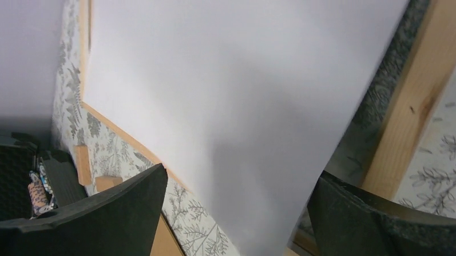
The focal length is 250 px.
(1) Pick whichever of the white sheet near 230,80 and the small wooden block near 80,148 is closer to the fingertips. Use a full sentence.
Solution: Between the white sheet and the small wooden block near 80,148, my fingertips are closest to the white sheet.
